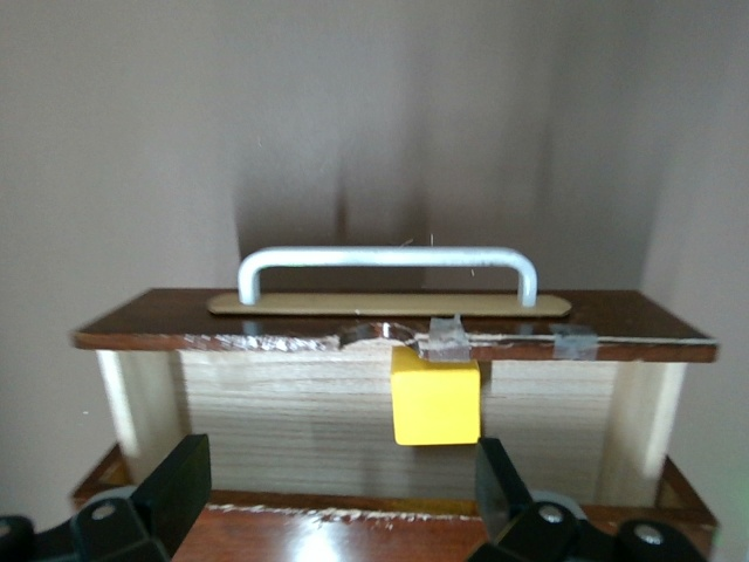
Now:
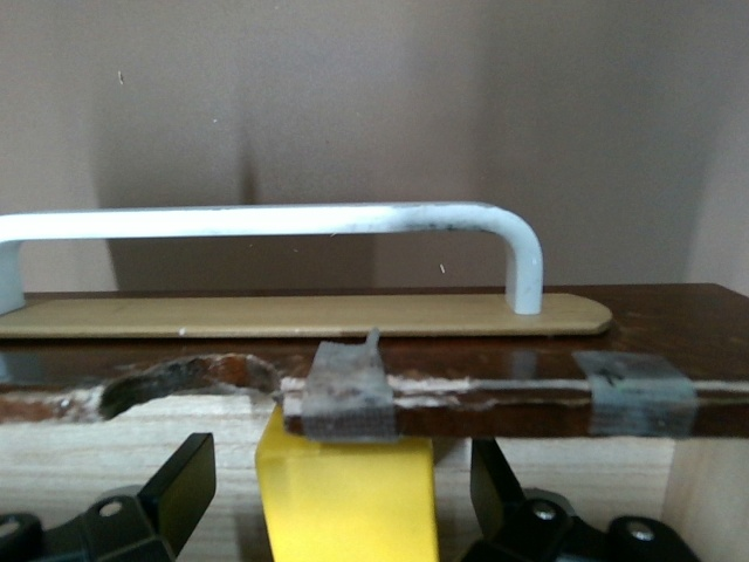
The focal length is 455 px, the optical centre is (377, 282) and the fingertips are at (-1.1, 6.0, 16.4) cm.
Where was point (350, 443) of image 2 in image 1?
[448, 362]
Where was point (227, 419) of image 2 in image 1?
[353, 364]
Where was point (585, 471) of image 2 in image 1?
[561, 398]
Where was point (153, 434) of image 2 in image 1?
[307, 373]
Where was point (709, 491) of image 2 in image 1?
[627, 405]
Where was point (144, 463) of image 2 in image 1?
[299, 390]
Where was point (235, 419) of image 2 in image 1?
[357, 364]
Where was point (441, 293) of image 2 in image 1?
[483, 293]
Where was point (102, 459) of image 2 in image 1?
[274, 387]
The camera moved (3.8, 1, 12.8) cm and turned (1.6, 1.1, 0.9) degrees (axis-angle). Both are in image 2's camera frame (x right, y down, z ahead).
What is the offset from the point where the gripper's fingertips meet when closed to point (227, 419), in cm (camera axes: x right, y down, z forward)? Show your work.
Match in image 1: (353, 364)
Lens distortion: small
With the camera's turn undone = (353, 364) rotated by (-1.6, -1.1, -0.9) degrees = (345, 378)
Parallax in x = 345 − 227 = 118 px
Pixels from centre = 345 − 377 = -32 px
Depth = (focal length × move right − pixels from centre × move ahead) / parallax = (455 × 3.8 − (-32) × 12.8) / 118 = (1729 − (-409.6)) / 118 = 2138.6 / 118 = 18.1 cm
Right of the camera = (x − centre x) × depth / focal length = (227 − 377) × 18.1 / 455 = -6.0 cm
Down from the camera = (y − centre y) × depth / focal length = (419 − 282) × 18.1 / 455 = 5.4 cm
Offset = (right, down, depth) − fingertips = (-6.0, 5.4, 18.1) − (-1.1, 6.0, 16.4) = (-4.9, -0.6, 1.7) cm
Between the fingers? no
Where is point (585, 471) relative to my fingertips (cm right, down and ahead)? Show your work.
Match in image 1: (561, 398)
Lens distortion: small
With the camera's turn undone = (561, 398) rotated by (-1.6, -1.1, -0.9) degrees = (554, 408)
Parallax in y = 408 − 471 = -63 px
Pixels from centre = 408 − 282 = 126 px
Depth = (focal length × move down − pixels from centre × move ahead) / parallax = (455 × 1 − 126 × 12.8) / (-63) = (455 − 1612.8) / (-63) = -1157.8 / (-63) = 18.4 cm
Right of the camera = (x − centre x) × depth / focal length = (585 − 377) × 18.4 / 455 = 8.4 cm
Down from the camera = (y − centre y) × depth / focal length = (471 − 282) × 18.4 / 455 = 7.6 cm
Offset = (right, down, depth) − fingertips = (8.4, 7.6, 18.4) − (-1.1, 6.0, 16.4) = (9.5, 1.6, 2.0) cm
Between the fingers? no
